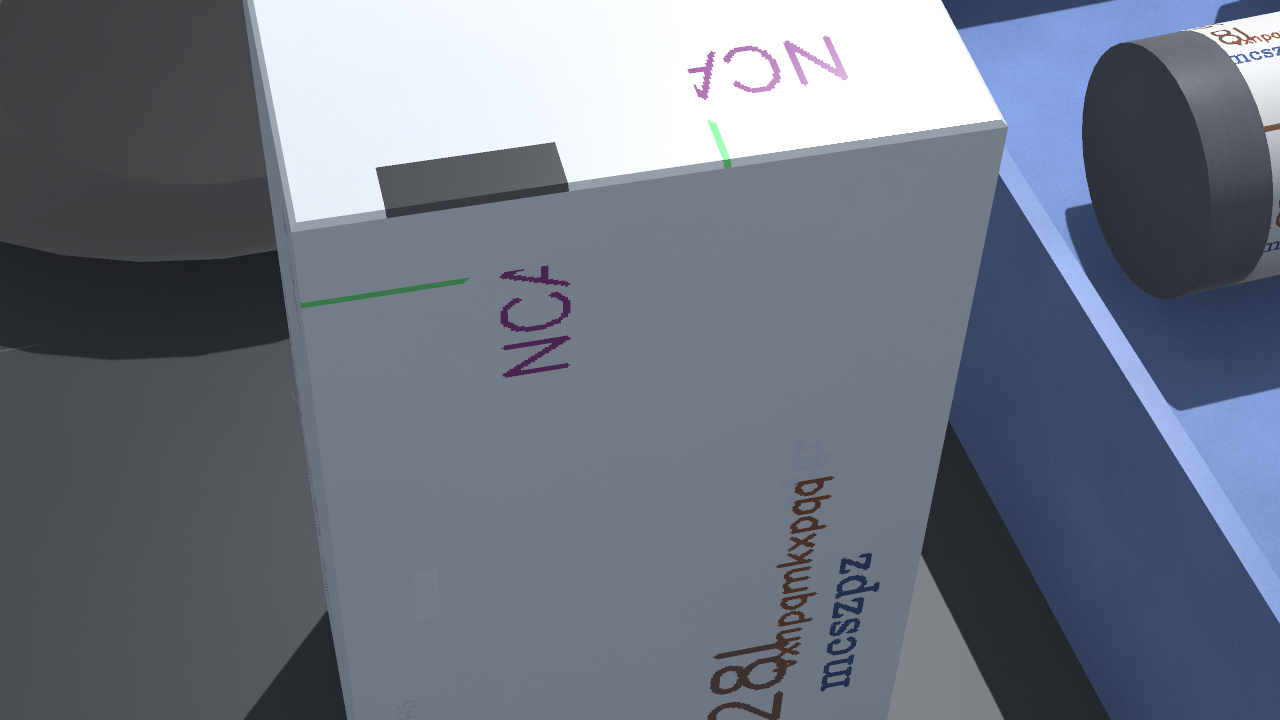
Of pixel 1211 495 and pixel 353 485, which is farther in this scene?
pixel 1211 495

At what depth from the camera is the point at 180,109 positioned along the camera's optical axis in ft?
1.761

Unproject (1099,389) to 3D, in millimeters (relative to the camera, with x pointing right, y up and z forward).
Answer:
(86, -6, 401)

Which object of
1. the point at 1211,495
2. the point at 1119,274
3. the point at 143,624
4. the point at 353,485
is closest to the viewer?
the point at 353,485

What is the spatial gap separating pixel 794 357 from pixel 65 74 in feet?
0.977

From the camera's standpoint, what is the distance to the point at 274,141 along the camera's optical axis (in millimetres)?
279

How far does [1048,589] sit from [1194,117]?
0.350 ft

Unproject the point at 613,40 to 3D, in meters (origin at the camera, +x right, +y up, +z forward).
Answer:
(-0.004, 0.044, 0.293)

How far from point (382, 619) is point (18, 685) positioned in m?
0.129

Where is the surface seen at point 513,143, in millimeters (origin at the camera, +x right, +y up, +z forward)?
(-16, 28, 279)

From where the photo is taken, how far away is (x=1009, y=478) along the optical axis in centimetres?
45.3

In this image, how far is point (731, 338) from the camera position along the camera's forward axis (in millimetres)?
303

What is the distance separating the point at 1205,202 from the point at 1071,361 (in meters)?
0.075

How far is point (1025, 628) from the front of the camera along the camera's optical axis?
0.442 meters

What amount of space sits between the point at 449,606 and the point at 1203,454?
0.207m

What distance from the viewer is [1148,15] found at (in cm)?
57.4

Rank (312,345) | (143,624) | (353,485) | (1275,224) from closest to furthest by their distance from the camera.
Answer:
(312,345) → (353,485) → (143,624) → (1275,224)

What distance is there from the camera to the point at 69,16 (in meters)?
0.560

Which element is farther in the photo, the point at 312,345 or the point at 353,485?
the point at 353,485

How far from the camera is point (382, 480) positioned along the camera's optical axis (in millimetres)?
307

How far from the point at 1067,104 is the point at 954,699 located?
0.184 meters

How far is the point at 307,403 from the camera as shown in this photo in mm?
328
